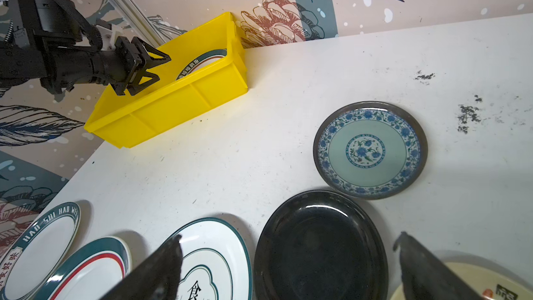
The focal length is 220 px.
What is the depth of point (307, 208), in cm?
28.7
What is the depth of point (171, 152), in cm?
47.3
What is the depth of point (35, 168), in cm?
54.6
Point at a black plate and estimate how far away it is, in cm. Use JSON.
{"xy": [319, 261], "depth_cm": 25.5}
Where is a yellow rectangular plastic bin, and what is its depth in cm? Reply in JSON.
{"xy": [127, 119], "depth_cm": 47.2}
